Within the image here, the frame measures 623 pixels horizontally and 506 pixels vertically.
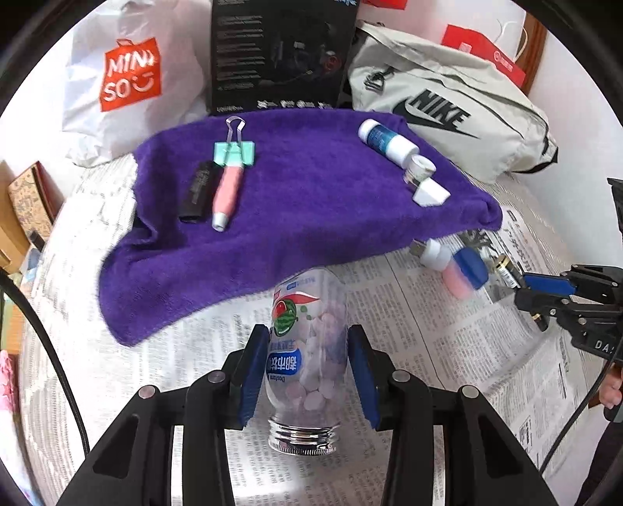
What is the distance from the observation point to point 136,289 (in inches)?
4.42

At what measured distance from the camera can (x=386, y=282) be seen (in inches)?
6.79

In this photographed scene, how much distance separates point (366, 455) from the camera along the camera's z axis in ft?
0.33

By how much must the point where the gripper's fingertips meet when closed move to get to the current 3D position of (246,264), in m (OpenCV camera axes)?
(-0.036, -0.038, 0.008)

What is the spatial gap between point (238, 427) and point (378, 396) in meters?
0.05

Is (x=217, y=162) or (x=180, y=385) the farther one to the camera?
(x=217, y=162)

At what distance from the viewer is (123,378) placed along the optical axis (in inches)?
4.26

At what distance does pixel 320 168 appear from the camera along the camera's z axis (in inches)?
9.23

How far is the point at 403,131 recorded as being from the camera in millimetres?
276

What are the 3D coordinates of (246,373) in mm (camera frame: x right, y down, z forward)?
(-21, 36, 76)

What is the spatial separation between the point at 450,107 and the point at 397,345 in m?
0.35

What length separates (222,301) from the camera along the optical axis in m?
0.15

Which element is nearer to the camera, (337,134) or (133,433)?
(133,433)

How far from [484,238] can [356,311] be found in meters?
0.19

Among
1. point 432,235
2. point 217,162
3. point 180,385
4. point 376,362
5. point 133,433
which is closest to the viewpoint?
point 133,433

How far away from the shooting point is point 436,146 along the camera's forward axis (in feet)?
1.01

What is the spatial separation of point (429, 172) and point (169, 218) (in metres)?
0.26

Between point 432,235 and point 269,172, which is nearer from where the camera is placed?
point 432,235

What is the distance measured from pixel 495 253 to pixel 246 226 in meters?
0.26

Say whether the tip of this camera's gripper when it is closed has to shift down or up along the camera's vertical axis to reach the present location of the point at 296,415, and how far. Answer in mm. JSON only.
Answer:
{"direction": "down", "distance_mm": 22}

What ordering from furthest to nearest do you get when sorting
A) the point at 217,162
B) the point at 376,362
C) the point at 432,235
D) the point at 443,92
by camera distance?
the point at 443,92 > the point at 217,162 > the point at 432,235 > the point at 376,362

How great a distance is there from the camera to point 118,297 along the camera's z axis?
0.355 feet

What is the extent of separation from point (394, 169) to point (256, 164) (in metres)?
0.16

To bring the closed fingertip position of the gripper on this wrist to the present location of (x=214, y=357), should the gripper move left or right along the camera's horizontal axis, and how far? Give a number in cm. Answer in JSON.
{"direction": "left", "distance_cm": 5.6}

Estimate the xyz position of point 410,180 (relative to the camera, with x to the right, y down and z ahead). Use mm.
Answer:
(114, -99, 236)

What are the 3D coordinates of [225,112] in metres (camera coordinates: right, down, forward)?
(-0.129, -0.248, 0.300)

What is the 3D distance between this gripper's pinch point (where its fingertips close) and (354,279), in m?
0.06
